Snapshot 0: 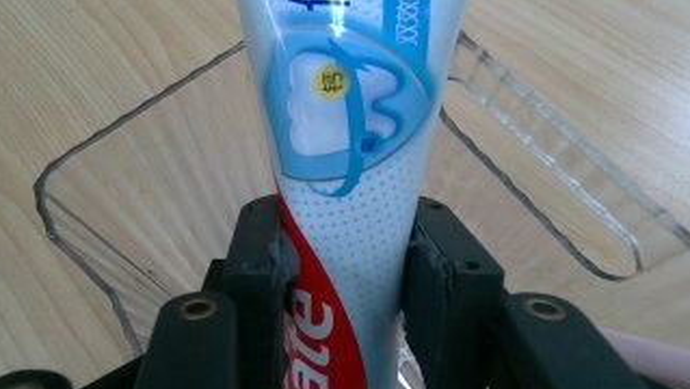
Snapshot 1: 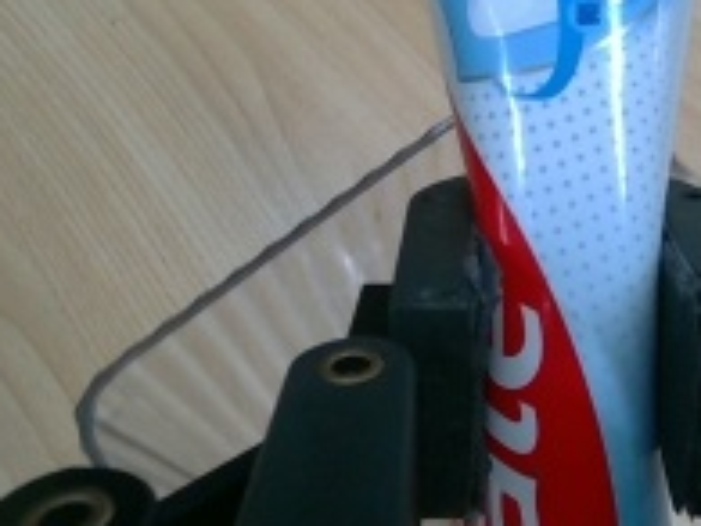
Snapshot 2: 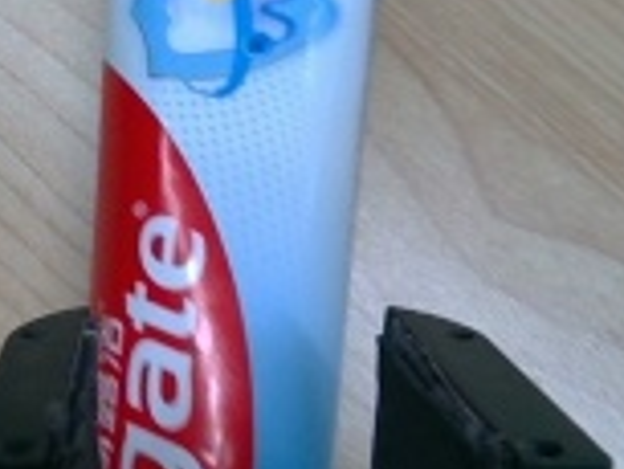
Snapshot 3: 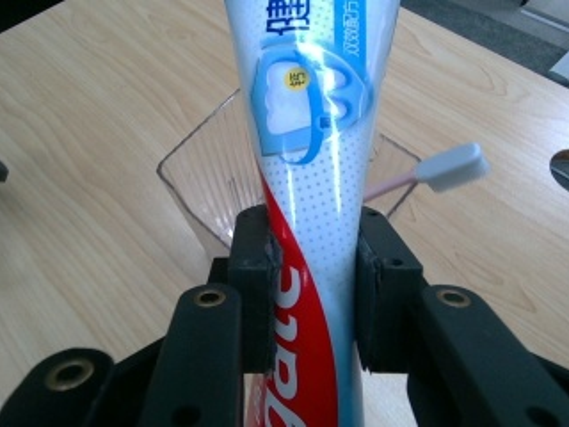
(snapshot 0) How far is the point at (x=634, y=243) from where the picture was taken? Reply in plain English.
That's 20.7 centimeters.

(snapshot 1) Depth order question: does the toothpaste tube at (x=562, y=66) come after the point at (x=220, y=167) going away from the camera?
no

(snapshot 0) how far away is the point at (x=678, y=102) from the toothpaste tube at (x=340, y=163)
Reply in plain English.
23.4 centimeters or so.

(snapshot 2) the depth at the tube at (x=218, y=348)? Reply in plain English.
It's roughly 10.6 centimeters from the lens.

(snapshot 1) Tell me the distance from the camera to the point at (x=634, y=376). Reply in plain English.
I'd say 7.9 centimeters.

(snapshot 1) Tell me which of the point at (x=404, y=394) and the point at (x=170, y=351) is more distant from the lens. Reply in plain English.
The point at (x=170, y=351) sits farther back.

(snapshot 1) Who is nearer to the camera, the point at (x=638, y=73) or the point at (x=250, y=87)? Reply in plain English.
the point at (x=638, y=73)

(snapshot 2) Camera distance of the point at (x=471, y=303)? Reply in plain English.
Roughly 16.1 centimeters.

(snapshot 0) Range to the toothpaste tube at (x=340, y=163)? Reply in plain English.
The depth is 7.9 centimeters.

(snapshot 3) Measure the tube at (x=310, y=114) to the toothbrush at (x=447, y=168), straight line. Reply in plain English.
Somewhere around 11.3 centimeters.

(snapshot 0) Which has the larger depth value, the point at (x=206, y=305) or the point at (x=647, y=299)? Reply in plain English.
The point at (x=647, y=299), it's more distant.

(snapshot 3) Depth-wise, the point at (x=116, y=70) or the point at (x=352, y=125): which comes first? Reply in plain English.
The point at (x=352, y=125).

